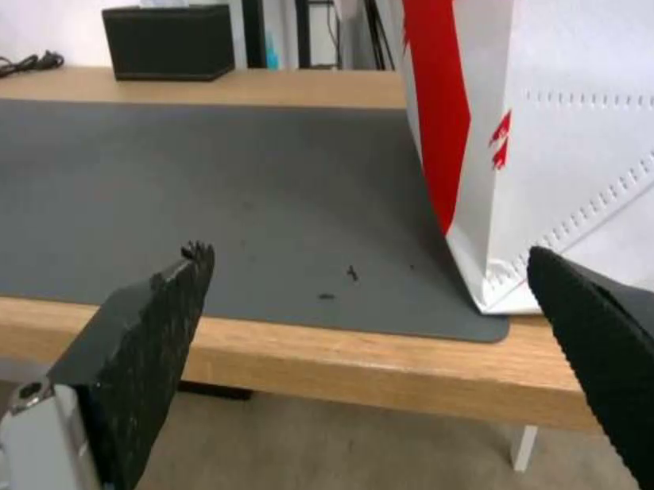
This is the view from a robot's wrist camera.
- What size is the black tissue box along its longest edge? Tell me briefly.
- That's around 23.0 centimetres.
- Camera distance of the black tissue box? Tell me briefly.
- The camera is 72.1 centimetres from the black tissue box.
